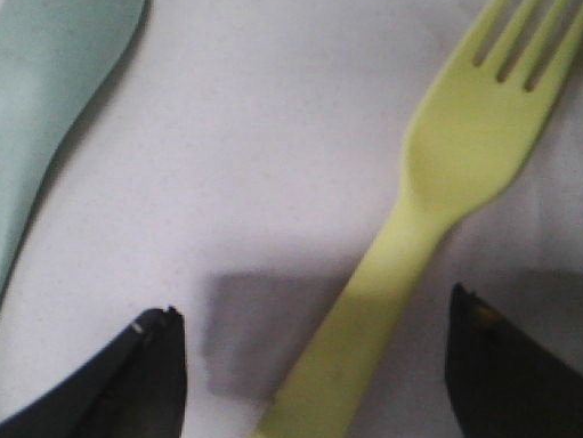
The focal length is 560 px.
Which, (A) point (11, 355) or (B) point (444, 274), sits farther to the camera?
(A) point (11, 355)

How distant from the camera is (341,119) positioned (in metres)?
0.138

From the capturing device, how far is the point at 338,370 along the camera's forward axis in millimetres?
127

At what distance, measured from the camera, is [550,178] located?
127 mm

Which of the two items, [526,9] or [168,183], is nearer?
[526,9]

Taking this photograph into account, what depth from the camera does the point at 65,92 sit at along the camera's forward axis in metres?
0.141

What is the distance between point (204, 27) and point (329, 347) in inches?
3.36

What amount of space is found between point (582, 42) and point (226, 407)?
0.399ft

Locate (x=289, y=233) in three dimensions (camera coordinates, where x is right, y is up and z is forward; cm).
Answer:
(-0.1, -0.4, 14.1)

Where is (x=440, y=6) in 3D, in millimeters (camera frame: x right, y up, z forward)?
(36, 51, 132)

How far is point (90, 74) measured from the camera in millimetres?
141

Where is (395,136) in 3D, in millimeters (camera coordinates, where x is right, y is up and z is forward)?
(25, 20, 135)

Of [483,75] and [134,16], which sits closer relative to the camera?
[483,75]

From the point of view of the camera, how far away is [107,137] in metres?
0.151

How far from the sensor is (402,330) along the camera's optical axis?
13.4 centimetres

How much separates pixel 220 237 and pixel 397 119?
0.054 meters

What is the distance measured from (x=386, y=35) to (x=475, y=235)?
0.052 metres

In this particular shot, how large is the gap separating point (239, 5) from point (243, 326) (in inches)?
3.23

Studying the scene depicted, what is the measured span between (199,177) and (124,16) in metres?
0.044

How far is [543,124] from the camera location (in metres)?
0.119

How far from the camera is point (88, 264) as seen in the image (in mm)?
153
